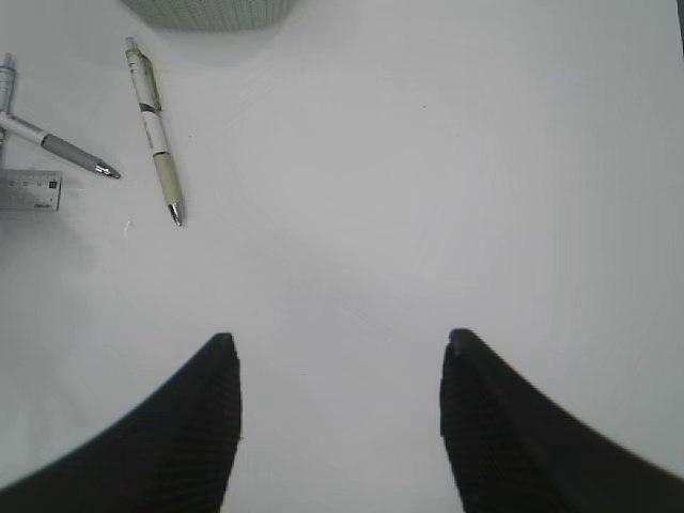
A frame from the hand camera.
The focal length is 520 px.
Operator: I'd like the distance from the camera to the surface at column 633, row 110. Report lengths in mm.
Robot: 433 millimeters
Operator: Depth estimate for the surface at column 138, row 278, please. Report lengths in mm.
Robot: 387 millimeters
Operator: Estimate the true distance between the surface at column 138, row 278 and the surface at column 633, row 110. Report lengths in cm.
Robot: 41.2 centimeters
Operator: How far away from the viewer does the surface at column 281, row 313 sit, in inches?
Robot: 15.4 inches
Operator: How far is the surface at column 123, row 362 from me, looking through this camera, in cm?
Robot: 37.9 centimeters
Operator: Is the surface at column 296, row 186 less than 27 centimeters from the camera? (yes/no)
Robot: No
